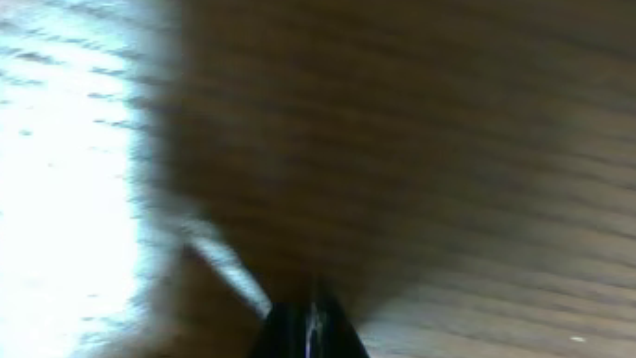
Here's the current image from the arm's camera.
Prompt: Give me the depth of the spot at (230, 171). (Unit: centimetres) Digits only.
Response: 8.5

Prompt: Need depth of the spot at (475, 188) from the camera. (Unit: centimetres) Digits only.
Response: 8.8

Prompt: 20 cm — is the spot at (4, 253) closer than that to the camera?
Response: Yes

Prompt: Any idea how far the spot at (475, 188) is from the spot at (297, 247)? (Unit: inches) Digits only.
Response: 1.1

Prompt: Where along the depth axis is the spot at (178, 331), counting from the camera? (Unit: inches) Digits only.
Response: 3.9

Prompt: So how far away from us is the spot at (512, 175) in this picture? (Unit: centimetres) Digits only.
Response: 8.7

